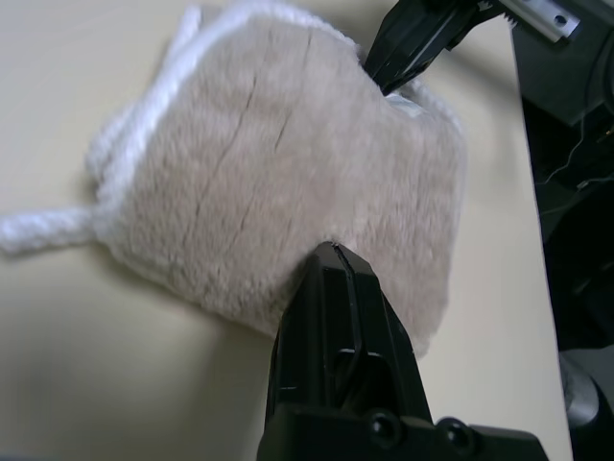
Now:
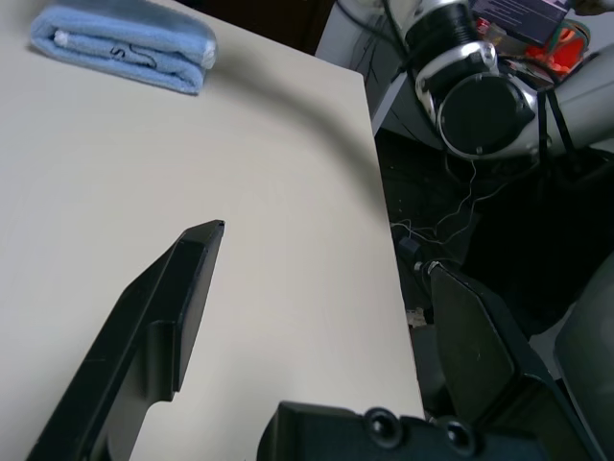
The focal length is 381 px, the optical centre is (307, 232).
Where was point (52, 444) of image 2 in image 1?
on the gripper
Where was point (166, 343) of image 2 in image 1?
on the gripper
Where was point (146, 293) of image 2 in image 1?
on the gripper
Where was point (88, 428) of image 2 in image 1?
on the gripper
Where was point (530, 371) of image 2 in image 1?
on the gripper
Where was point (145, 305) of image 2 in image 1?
on the gripper
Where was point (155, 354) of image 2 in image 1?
on the gripper
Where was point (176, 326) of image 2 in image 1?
on the gripper
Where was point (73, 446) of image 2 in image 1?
on the gripper
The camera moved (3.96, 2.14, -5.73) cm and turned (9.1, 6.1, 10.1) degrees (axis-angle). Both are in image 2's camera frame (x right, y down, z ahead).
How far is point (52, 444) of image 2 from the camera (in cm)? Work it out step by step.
Match in image 1: it moves with the camera, so can't triangulate
Depth ~ 5.3 cm
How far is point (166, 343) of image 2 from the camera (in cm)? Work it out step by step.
Match in image 1: it moves with the camera, so can't triangulate
Depth ~ 7.7 cm
